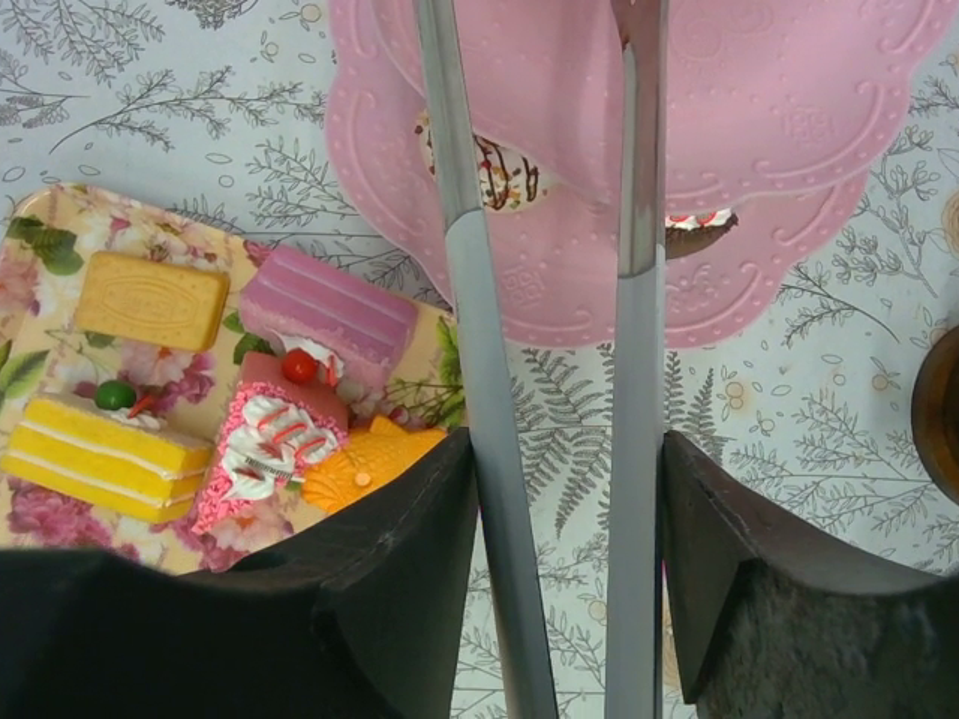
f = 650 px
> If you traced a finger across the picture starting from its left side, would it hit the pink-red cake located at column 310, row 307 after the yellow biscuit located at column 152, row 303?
yes
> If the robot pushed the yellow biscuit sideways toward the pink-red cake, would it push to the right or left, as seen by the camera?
right
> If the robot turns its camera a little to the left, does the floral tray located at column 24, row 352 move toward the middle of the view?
yes
